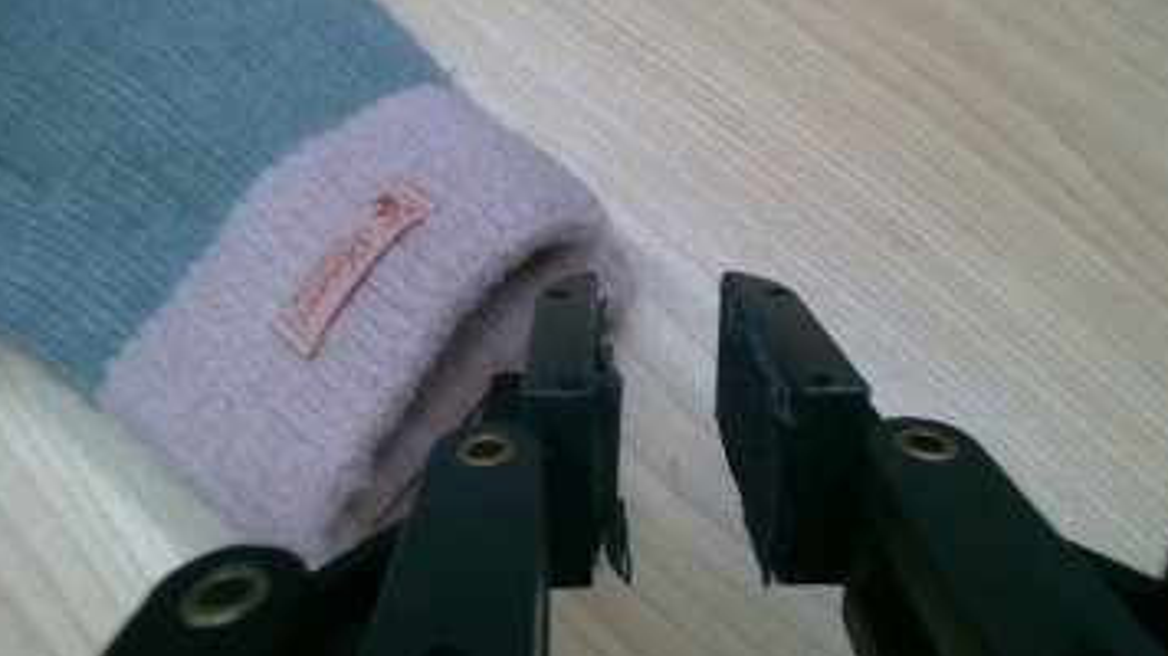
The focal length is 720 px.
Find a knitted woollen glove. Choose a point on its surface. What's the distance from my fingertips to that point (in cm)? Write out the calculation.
Where the fingertips would meet: pixel (655, 323), depth ≈ 11.2 cm
Knitted woollen glove: pixel (178, 100), depth ≈ 16.2 cm
Forward = object depth − fingertip depth = 16.2 − 11.2 = 5.0 cm
Right of the fingertips ≈ -10.5 cm
Down from the fingertips ≈ -4.8 cm
Straight-line distance = √(forward² + right² + down²) = √(5.0² + (-10.5)² + (-4.8)²) = 12.6 cm
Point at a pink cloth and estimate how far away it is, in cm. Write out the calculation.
Location: (296, 437)
Opposite edges: (191, 480), (530, 146)
Apparent size = √((530 − 191)² + (480 − 146)²) = 476 px
Real size ≈ 7.9 cm
Depth = focal length × real size / apparent size = 720 × 7.9 / 476 = 11.9 cm
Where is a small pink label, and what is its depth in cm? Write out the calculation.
Location: (398, 208)
Opposite edges: (290, 335), (414, 191)
Apparent size = √((414 − 290)² + (335 − 191)²) = 190 px
Real size ≈ 3.1 cm
Depth = focal length × real size / apparent size = 720 × 3.1 / 190 = 11.7 cm
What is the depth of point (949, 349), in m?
0.158
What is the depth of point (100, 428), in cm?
14.0
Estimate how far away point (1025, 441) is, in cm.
15.0
